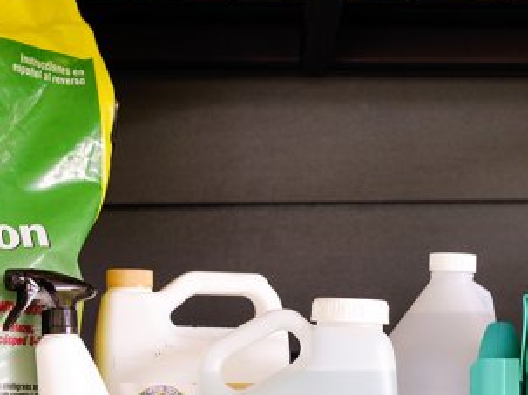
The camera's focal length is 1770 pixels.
From this vantage point, how far off is the white cap at pixel <349, 310>? Round it.
1.5 m
depth from camera for the spot at pixel <288, 47>
Round it.
1.8 m
Nearer to camera: the spot at pixel <460, 101>, or the spot at pixel <13, 301>?
the spot at pixel <13, 301>
Tell me the distance from the viewpoint to the spot at pixel <520, 148>. Round it.
1.9 m
Tell me the distance between the spot at pixel <13, 301> and the white cap at pixel <349, 310>. Round it.
0.3 m
